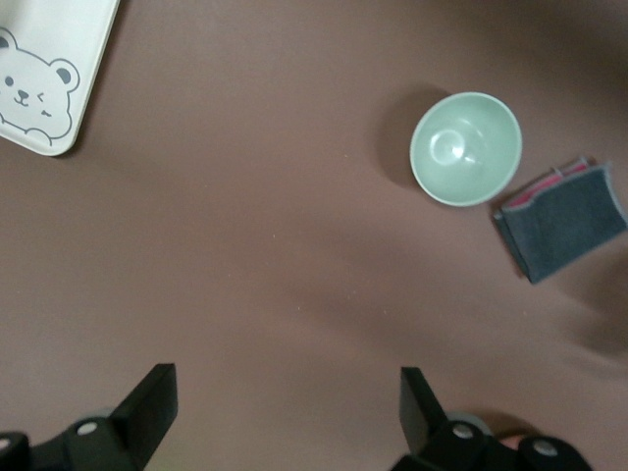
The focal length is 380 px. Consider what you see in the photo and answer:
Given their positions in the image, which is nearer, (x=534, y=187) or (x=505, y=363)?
(x=534, y=187)

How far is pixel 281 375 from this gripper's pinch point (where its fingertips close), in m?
0.408

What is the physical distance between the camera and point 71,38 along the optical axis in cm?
41.6

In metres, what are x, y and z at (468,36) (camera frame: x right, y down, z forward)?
(0.171, -0.226, 0.424)

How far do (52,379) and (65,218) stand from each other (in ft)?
0.805

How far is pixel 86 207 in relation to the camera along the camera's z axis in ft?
1.547

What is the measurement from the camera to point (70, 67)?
0.423m

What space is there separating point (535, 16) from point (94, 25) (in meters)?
0.487

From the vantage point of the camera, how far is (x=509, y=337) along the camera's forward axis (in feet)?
1.756

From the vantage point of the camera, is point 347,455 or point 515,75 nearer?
point 515,75

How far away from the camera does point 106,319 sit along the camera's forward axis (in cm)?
51.5

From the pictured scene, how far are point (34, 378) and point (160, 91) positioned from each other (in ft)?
1.460

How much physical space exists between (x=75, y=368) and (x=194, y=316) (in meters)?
0.196

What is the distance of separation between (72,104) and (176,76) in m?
0.125

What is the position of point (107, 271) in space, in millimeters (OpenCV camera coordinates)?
(-275, 45, 496)

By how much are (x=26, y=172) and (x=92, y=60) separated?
0.531 feet

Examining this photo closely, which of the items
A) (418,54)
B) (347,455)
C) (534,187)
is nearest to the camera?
(418,54)

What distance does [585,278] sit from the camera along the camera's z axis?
0.512m

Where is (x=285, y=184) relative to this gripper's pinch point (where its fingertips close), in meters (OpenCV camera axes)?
(-0.028, -0.124, 0.305)

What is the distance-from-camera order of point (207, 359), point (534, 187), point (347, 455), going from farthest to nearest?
point (347, 455)
point (207, 359)
point (534, 187)

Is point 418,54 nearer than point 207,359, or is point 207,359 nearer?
point 418,54

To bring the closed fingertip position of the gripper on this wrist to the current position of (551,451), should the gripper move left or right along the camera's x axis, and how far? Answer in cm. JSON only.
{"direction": "right", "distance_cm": 6.9}

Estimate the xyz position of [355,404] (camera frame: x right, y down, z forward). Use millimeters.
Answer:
(58, 249, 562)

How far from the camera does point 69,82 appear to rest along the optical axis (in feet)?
1.401

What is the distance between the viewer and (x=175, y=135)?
1.474 feet

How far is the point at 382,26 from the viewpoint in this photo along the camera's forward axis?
1.379 feet

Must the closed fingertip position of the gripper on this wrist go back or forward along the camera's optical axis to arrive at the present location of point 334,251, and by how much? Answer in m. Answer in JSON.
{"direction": "forward", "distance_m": 0.330}
